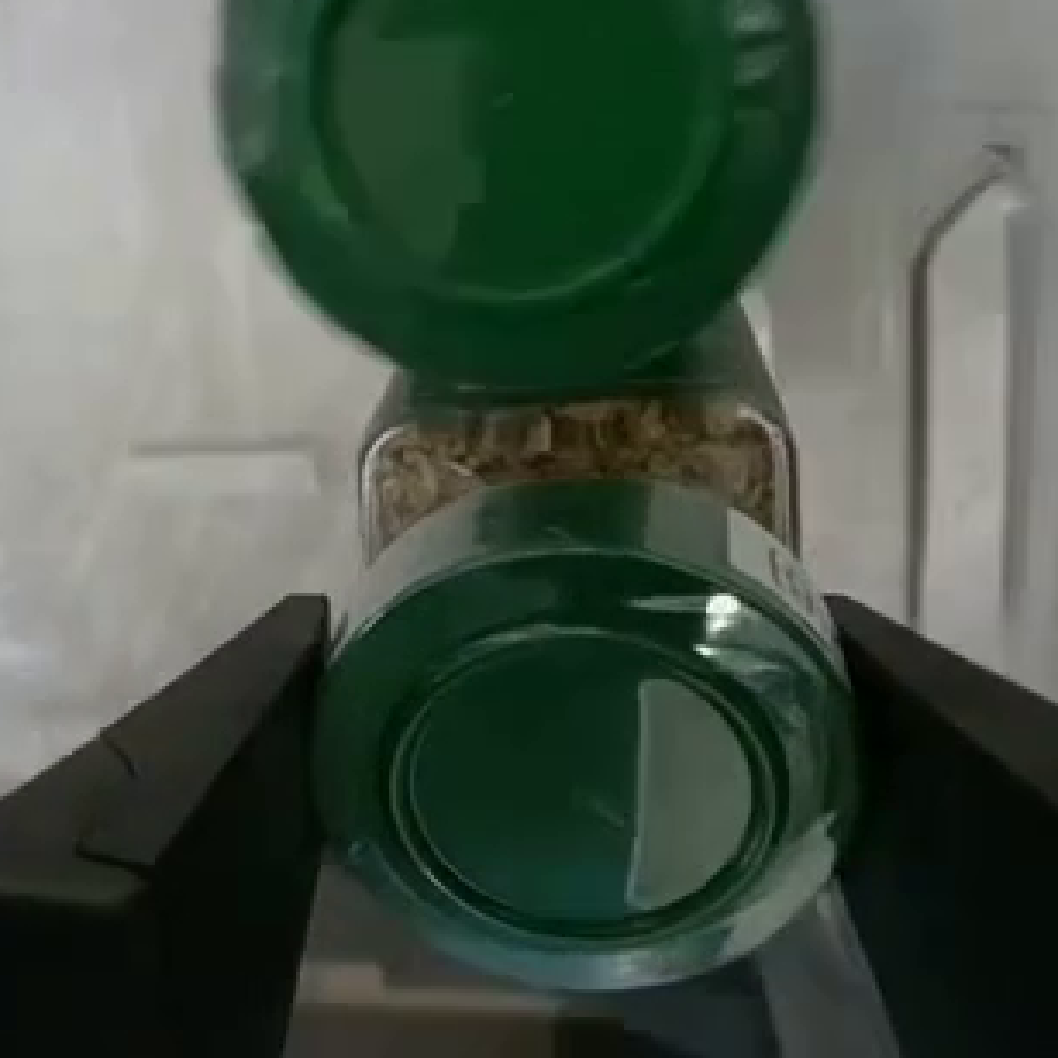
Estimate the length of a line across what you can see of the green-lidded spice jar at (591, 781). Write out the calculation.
True size ≈ 4.3 cm
Edge pixels: (526, 470), (633, 983)
Size in the image = √((633 - 526)² + (983 - 470)²) = 524 px
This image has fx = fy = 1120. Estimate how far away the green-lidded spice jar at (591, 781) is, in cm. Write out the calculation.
Distance = focal length × true size / size in the image = 1120 × 4.3 / 524 = 9.2 cm
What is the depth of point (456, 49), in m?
0.081
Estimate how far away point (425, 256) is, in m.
0.085
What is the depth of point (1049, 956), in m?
0.067
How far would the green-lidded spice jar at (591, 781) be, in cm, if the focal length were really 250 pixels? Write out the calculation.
Distance = focal length × true size / size in the image = 250 × 4.3 / 524 = 2.1 cm
